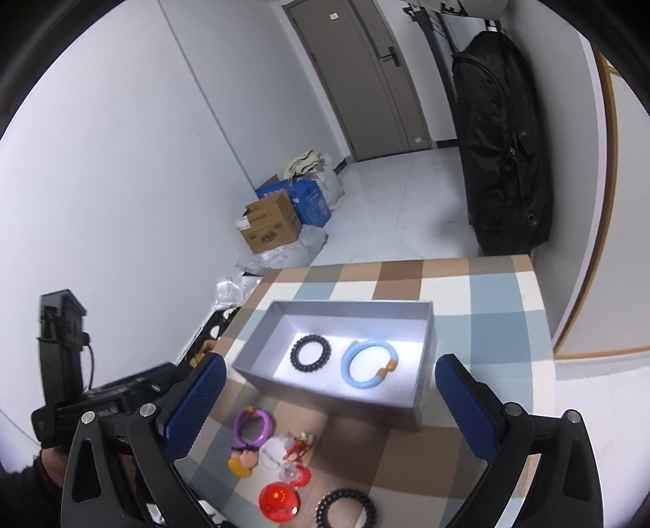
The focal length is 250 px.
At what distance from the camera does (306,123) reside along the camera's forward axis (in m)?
1.814

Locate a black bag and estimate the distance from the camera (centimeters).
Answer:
[504, 134], 26.2 centimeters

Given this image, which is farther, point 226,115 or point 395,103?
point 395,103

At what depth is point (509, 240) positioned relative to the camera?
14.97 inches

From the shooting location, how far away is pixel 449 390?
86mm

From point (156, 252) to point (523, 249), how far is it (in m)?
1.220

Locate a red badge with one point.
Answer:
(278, 508)

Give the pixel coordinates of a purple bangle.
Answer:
(253,425)

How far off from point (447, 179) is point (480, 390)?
1708 mm

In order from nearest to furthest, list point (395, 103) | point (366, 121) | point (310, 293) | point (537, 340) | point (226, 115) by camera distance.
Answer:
1. point (537, 340)
2. point (310, 293)
3. point (226, 115)
4. point (395, 103)
5. point (366, 121)

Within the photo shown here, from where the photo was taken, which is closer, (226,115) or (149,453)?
(149,453)

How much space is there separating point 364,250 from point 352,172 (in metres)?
1.336

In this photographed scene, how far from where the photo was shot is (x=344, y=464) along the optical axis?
0.175m

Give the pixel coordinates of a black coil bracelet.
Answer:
[346,512]

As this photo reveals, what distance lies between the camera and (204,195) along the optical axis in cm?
106.9

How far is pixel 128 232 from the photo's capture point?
0.749 meters

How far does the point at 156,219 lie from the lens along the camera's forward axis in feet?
2.815

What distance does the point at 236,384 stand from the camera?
289 mm

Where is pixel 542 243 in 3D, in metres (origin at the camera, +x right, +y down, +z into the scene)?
(0.461, -0.085, 0.401)

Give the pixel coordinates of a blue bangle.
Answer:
(369,364)

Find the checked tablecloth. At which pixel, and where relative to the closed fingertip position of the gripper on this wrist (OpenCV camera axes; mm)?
(488,309), offset (170, -7, 106)

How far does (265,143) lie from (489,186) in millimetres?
1486

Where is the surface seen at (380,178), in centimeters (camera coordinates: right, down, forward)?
(38.2, -81.8, 182.5)
